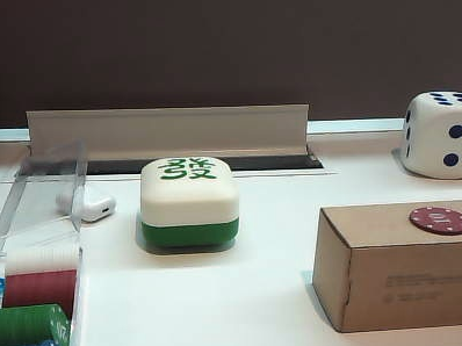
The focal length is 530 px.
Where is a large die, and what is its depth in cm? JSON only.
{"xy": [450, 124], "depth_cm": 57.6}
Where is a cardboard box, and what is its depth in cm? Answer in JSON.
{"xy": [385, 274], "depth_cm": 34.9}
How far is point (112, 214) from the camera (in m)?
0.55
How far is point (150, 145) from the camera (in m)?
0.70
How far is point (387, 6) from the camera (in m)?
0.68
